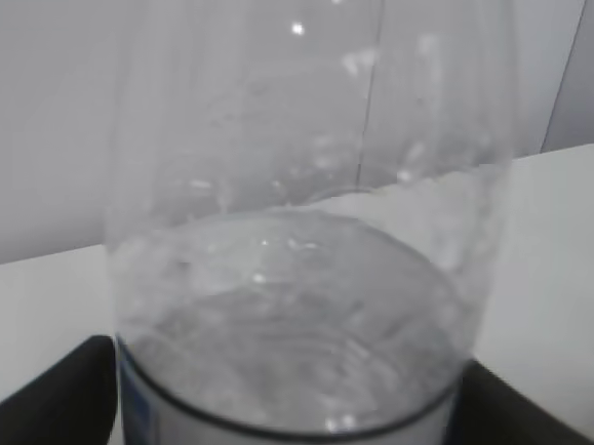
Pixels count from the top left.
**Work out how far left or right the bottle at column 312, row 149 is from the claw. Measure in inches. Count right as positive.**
1.6

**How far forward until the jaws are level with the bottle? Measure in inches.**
14.6

